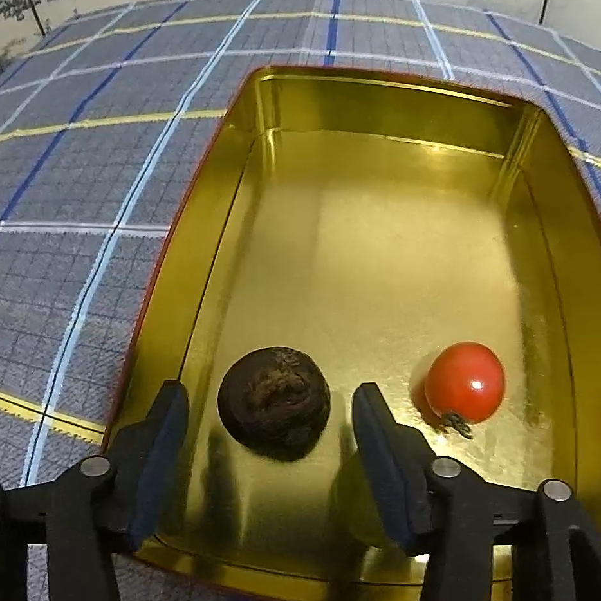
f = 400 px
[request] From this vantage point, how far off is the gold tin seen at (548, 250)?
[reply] Approx. 16.7 centimeters
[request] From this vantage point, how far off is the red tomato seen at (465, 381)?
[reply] Approx. 12.2 centimeters
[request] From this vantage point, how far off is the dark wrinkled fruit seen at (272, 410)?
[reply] Approx. 12.6 centimeters
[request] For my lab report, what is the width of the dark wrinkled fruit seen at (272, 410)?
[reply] Approx. 3.9 centimeters
